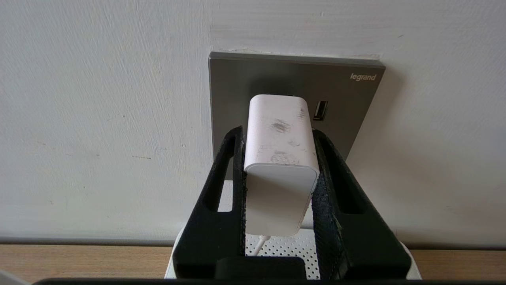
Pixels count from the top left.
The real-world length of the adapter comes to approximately 7.3 cm.
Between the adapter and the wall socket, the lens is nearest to the adapter.
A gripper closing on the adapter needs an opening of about 2.8 cm.
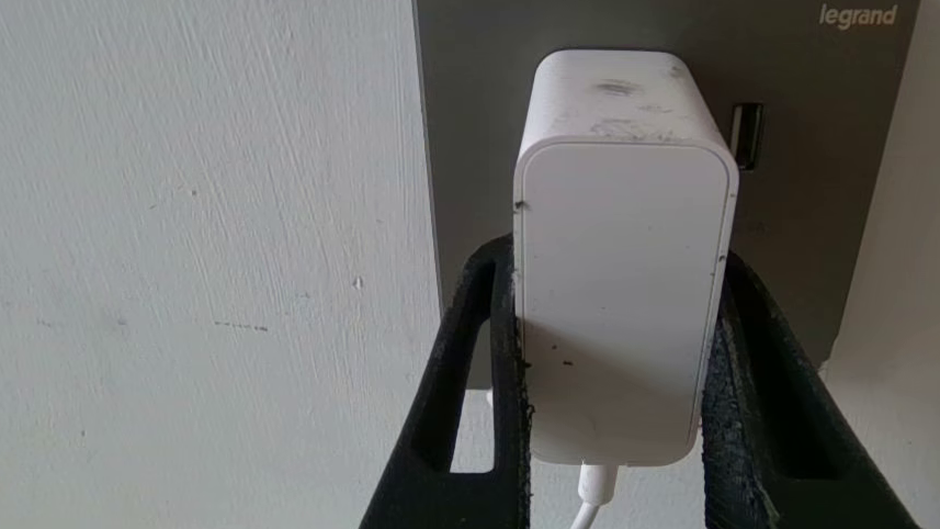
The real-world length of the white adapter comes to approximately 7.1 cm.
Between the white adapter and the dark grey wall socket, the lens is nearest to the white adapter.
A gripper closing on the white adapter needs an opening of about 3.0 cm.
